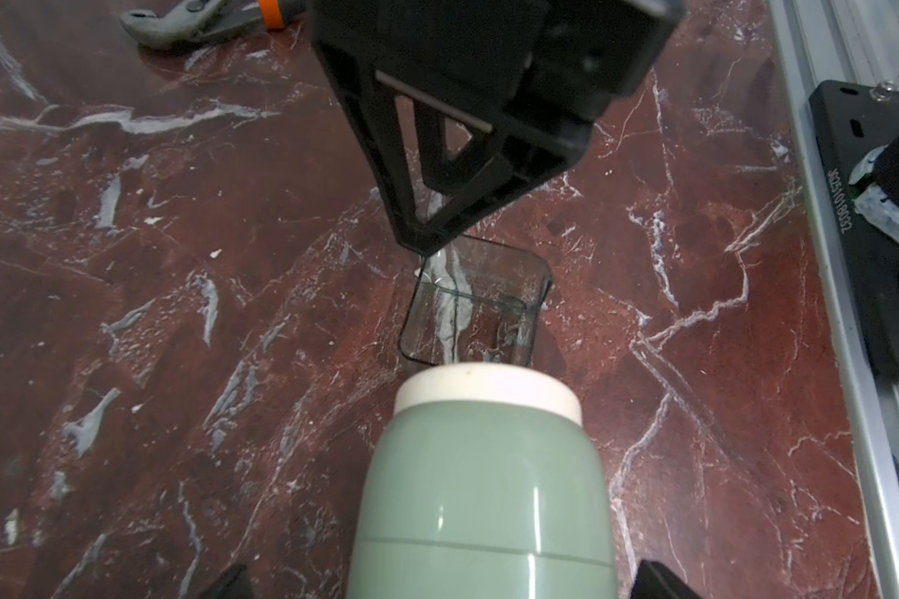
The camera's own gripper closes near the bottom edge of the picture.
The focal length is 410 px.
The metal rail at <864, 410> sits 0.204m from the gripper's fingertips.
